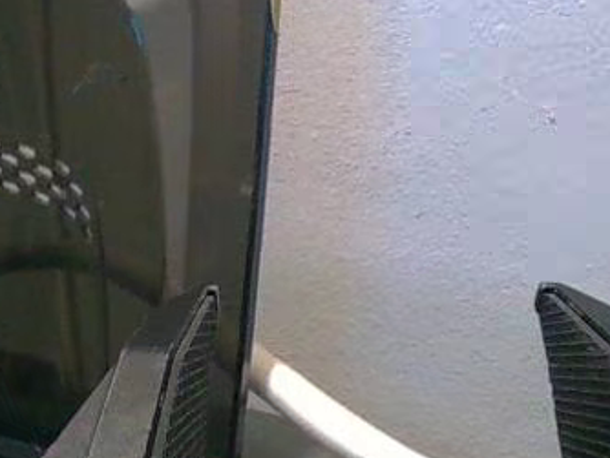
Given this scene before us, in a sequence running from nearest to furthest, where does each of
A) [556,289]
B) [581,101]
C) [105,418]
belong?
[105,418] → [556,289] → [581,101]

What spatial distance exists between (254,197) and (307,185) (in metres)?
0.199

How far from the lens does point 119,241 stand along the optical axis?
30.2 centimetres

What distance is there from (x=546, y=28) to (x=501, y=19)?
0.025 metres

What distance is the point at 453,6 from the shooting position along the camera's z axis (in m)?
0.419

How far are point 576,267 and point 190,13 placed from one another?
26.9cm

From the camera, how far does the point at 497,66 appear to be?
16.46 inches

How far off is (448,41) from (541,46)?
0.168ft

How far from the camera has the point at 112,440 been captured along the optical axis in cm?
7.9

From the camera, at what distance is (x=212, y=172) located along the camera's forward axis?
277 millimetres

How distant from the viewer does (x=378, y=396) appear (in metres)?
0.476

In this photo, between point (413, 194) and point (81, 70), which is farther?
point (413, 194)

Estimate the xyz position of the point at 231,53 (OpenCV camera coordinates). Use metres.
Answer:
(-0.027, -0.064, 0.267)

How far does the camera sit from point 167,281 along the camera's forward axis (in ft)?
0.959

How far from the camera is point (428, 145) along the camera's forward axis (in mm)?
438

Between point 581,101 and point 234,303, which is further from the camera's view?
point 581,101

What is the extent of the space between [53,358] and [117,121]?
122mm

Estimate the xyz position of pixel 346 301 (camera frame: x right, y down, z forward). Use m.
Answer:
(0.026, 0.046, 0.472)

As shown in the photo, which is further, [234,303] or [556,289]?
[234,303]

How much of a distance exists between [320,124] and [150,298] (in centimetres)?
19.7

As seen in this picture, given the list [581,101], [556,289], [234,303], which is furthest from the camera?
[581,101]

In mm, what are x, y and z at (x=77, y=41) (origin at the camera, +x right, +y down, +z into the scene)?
(-91, -75, 291)

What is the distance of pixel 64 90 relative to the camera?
11.73 inches
